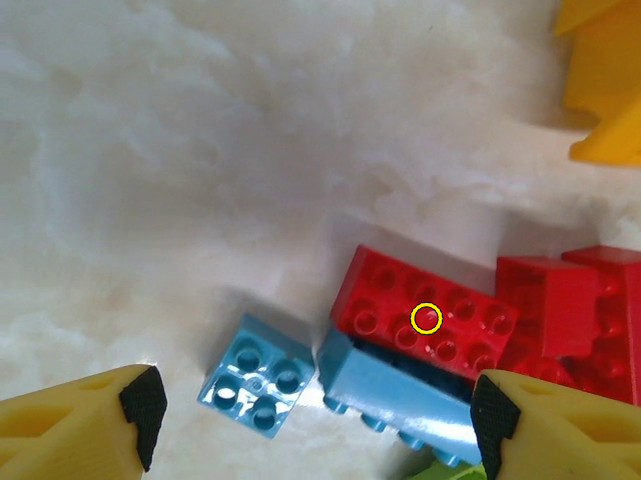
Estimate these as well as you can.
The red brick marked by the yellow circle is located 2.5 inches from the end effector's fingertips.
